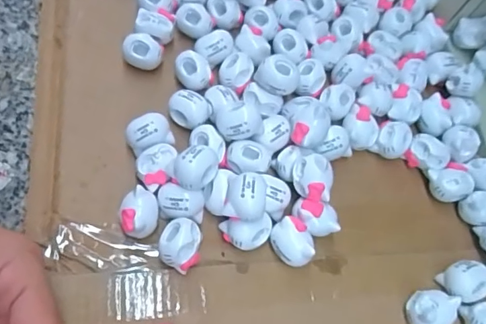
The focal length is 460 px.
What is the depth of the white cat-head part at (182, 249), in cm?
24.6
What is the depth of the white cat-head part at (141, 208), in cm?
25.1
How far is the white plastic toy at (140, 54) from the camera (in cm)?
29.5
